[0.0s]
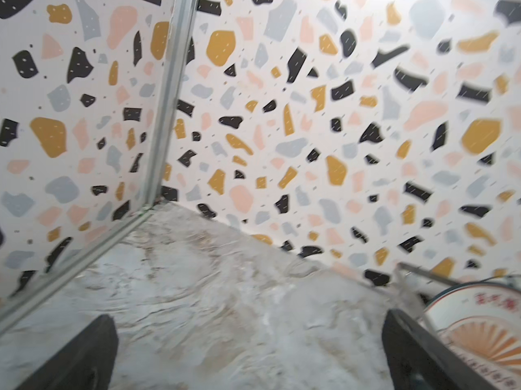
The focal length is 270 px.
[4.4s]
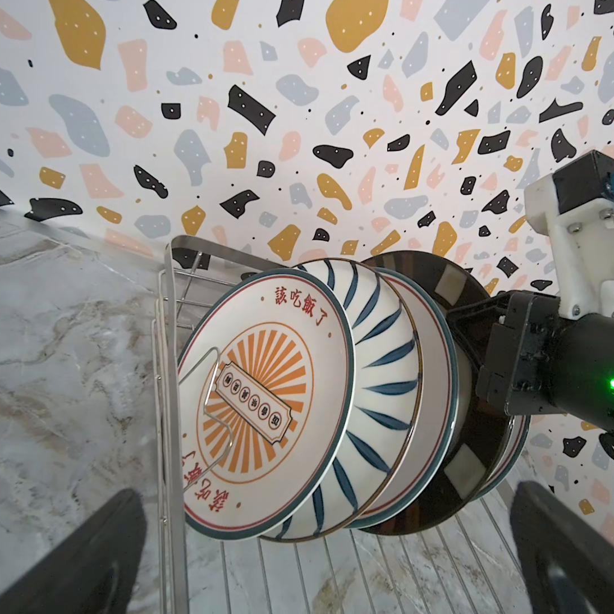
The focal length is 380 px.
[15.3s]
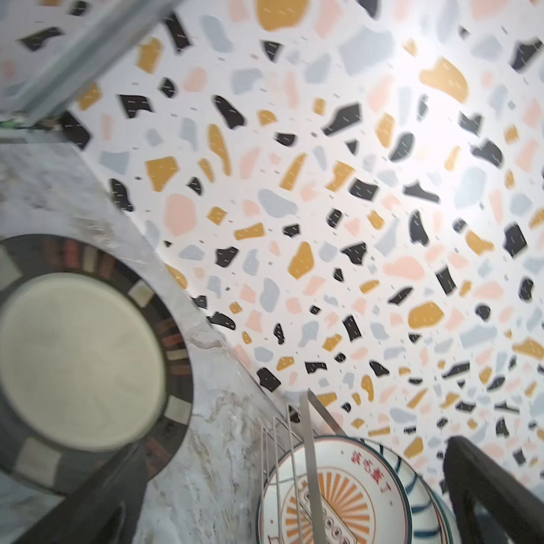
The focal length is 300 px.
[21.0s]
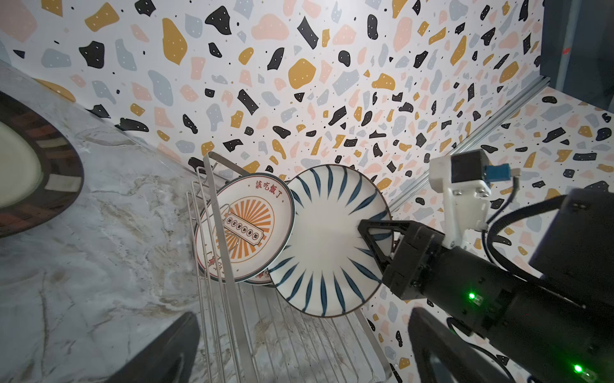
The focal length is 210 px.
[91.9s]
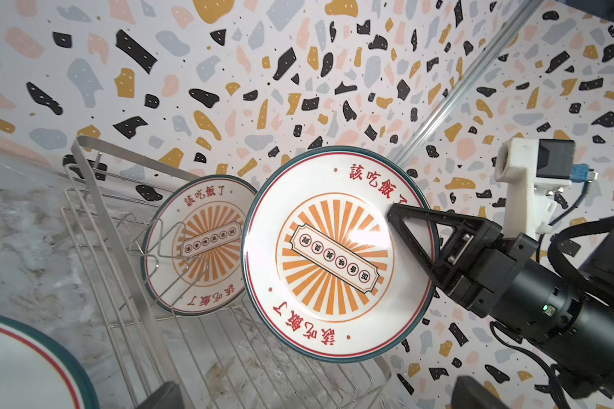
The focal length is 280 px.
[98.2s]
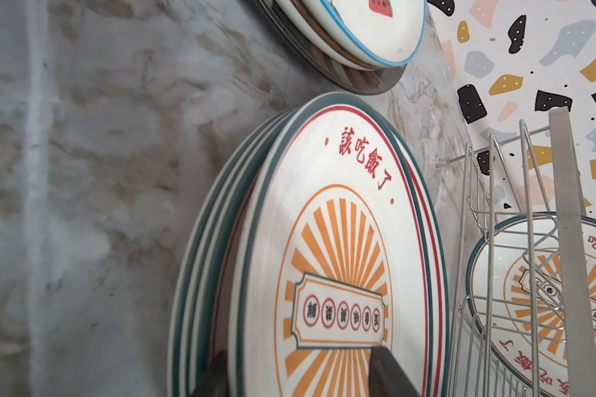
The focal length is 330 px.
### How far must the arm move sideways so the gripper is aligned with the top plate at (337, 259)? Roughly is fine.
Measured left/right from the fingertips, the top plate at (337, 259) sits 0.02 m right.

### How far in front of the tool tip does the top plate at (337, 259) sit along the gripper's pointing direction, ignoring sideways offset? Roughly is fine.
The forward offset of the top plate at (337, 259) from the gripper's fingertips along the gripper's axis is 0.07 m.

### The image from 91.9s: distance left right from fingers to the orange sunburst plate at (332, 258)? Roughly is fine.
The side-to-side move that centers the gripper on the orange sunburst plate at (332, 258) is 0.02 m right.

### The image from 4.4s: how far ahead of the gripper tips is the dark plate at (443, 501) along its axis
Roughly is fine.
Along the tool axis, the dark plate at (443, 501) sits beyond the tool tip by 0.12 m.

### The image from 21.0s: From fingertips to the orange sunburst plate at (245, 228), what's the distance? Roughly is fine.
The gap from the gripper tips to the orange sunburst plate at (245, 228) is around 0.28 m.

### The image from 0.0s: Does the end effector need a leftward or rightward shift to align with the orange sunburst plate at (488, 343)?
Relative to my fingers, the orange sunburst plate at (488, 343) is on my right.

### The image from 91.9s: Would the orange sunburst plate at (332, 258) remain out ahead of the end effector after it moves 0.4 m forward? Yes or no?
no

